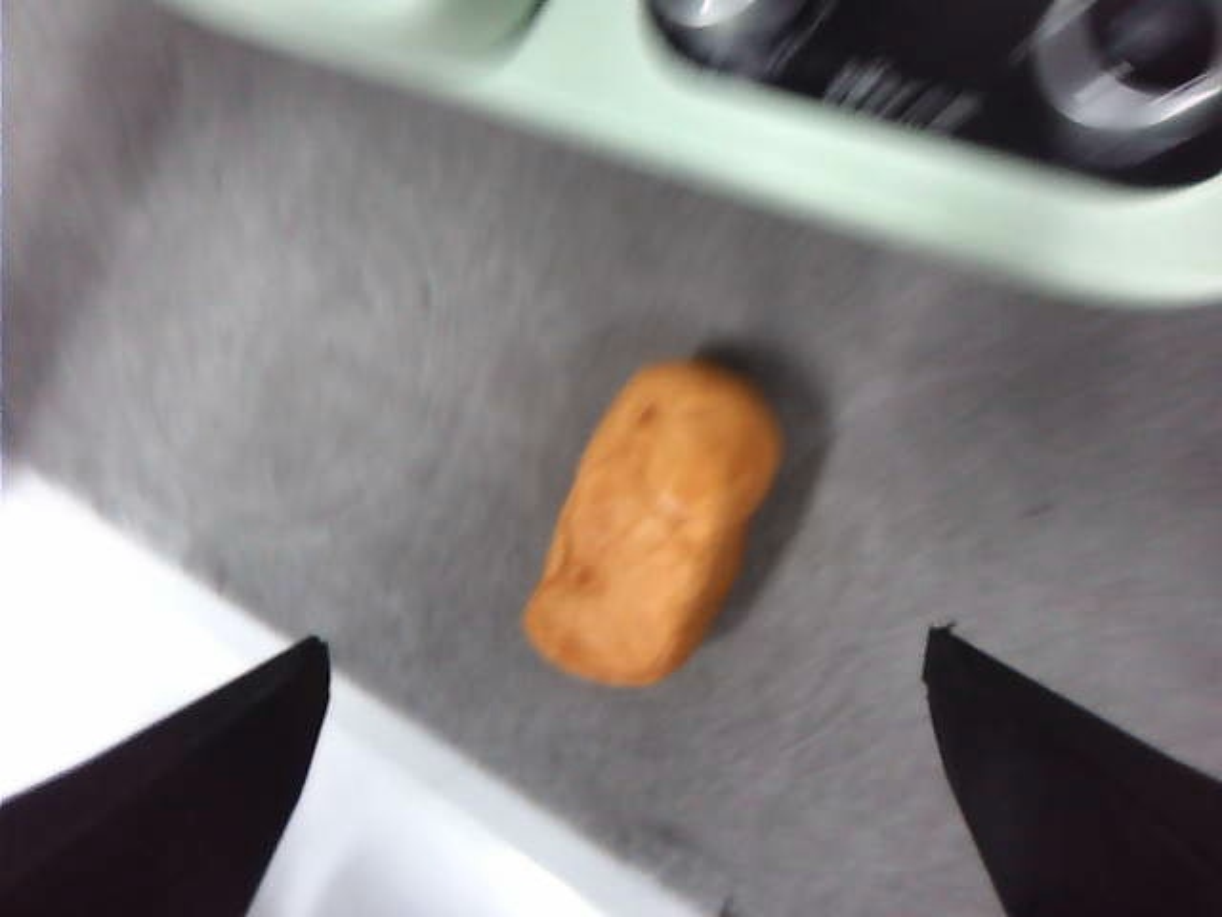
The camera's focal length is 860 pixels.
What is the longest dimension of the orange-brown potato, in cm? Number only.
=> 8.9
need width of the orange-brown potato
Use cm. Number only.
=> 4.9
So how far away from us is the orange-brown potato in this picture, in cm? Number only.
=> 21.1
